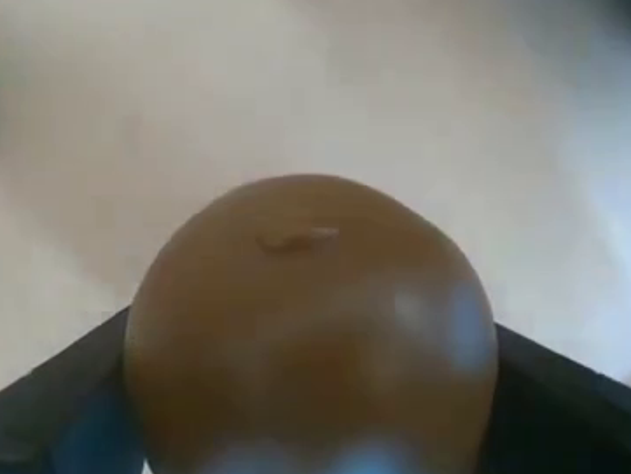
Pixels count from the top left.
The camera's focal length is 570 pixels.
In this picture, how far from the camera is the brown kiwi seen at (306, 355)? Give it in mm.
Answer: About 68 mm from the camera.
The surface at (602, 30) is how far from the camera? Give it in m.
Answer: Approximately 0.192 m.
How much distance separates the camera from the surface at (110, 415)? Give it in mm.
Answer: Maybe 70 mm.
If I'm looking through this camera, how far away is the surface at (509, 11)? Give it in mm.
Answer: The surface at (509, 11) sits about 179 mm away.
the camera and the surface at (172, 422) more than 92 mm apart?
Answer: No.
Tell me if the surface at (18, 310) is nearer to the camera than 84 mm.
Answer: No.
